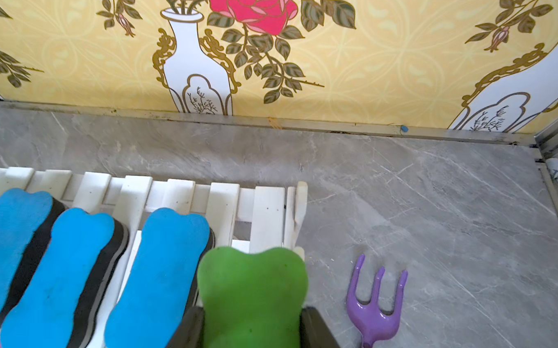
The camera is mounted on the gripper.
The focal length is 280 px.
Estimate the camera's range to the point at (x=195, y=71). About 49.2 centimetres.
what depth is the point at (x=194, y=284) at 15.0 centimetres from the camera.
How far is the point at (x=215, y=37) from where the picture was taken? 43.2 centimetres, roughly.
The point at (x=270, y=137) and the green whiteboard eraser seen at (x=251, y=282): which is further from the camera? The point at (x=270, y=137), I'd say.
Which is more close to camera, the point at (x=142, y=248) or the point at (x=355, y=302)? The point at (x=142, y=248).
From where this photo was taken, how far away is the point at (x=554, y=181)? That's 55.2 centimetres.
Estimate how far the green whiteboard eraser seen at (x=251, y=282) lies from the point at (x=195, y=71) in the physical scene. Somewhere around 47.4 centimetres.
